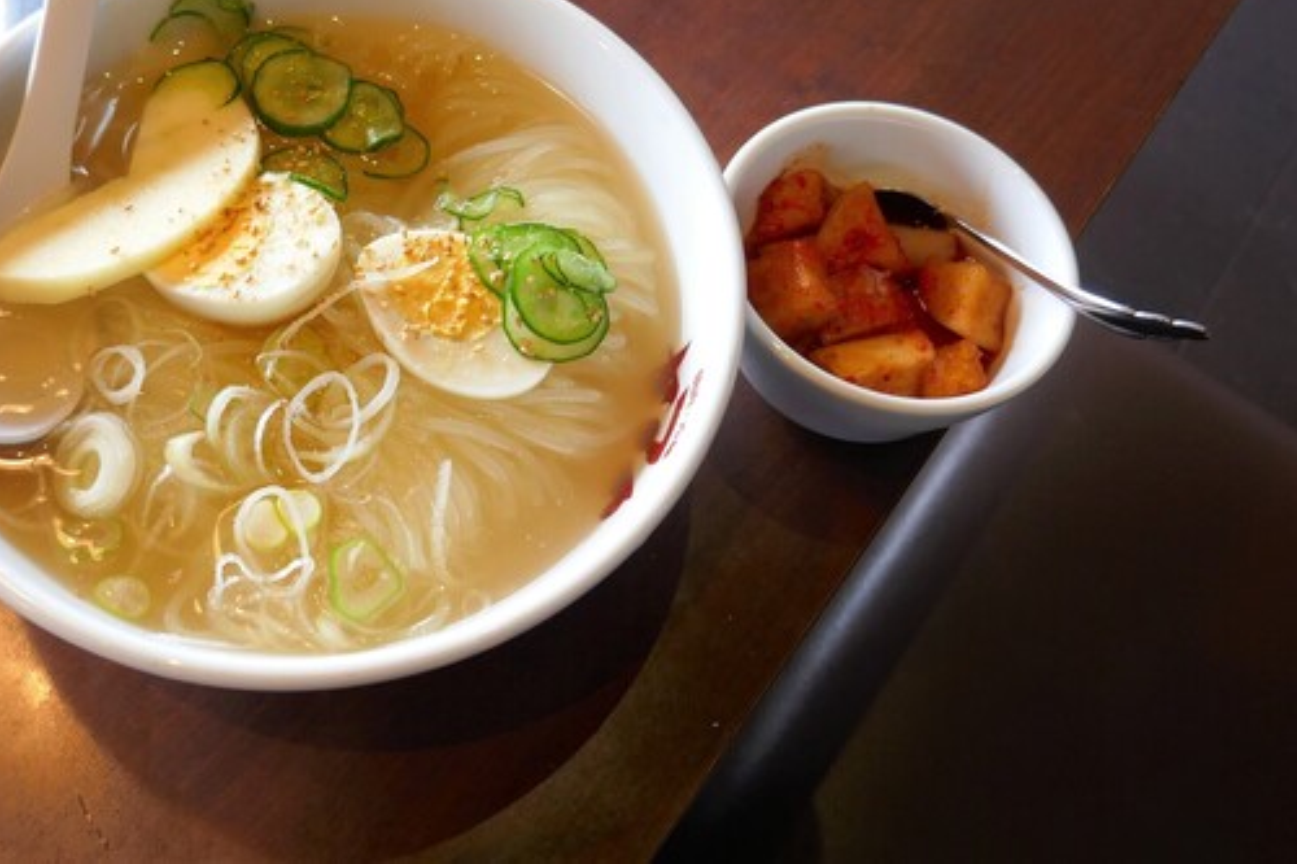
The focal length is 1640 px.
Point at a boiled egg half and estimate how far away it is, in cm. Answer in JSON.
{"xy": [442, 315], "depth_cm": 41.2}
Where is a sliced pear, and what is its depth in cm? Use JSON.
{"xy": [138, 201], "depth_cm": 41.6}
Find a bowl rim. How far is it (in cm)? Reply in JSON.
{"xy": [190, 649], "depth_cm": 33.2}
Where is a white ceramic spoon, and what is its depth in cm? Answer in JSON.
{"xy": [24, 159], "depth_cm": 40.4}
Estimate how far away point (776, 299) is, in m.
0.43
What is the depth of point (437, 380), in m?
0.41
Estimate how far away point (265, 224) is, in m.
0.42
